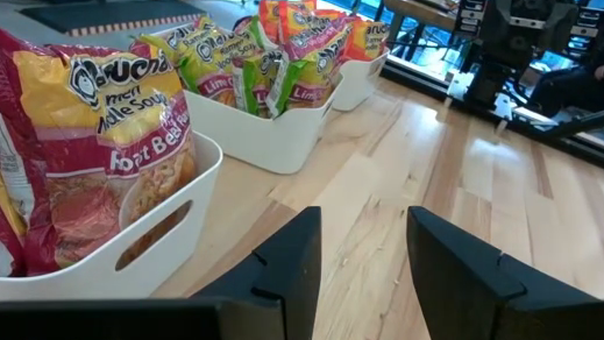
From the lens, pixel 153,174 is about 21.3 centimeters away.
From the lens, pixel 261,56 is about 36.6 centimeters away.
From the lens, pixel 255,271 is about 6.9 centimeters away.
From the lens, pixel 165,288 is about 26.1 centimeters away.
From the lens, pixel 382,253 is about 33.4 centimeters away.
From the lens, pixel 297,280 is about 6.8 centimeters away.
